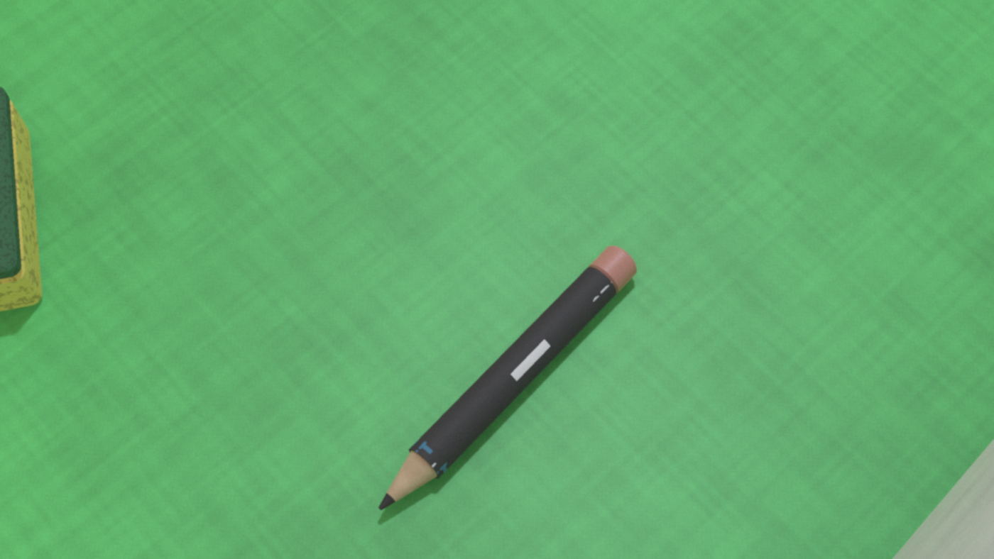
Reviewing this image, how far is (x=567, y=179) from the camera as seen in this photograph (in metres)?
0.440

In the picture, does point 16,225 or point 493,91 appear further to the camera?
point 493,91

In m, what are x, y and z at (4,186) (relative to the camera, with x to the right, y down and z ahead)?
(-0.149, -0.028, 0.409)

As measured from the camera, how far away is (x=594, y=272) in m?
0.412

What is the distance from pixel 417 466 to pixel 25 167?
162 millimetres

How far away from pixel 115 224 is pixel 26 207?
0.090ft

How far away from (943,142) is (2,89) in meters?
0.303

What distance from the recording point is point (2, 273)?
1.307 ft

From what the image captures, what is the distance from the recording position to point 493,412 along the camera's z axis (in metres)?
0.395

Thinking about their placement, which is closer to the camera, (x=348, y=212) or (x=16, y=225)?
(x=16, y=225)

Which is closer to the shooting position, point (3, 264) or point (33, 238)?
point (3, 264)

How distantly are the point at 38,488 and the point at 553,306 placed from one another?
0.527 feet

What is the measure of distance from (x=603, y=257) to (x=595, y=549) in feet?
0.291

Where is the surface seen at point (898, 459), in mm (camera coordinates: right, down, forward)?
(118, 53, 398)

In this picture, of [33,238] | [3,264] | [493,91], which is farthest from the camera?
[493,91]

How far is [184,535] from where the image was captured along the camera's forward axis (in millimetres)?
390

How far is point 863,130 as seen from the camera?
1.470 feet

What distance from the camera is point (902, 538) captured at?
38.8 centimetres

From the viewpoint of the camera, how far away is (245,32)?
0.466 metres

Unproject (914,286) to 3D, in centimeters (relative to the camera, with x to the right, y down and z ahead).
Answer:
(13.1, 0.2, 42.3)

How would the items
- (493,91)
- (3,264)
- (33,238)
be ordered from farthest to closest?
1. (493,91)
2. (33,238)
3. (3,264)

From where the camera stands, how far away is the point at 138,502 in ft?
1.292

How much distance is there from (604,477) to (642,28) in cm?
16.2
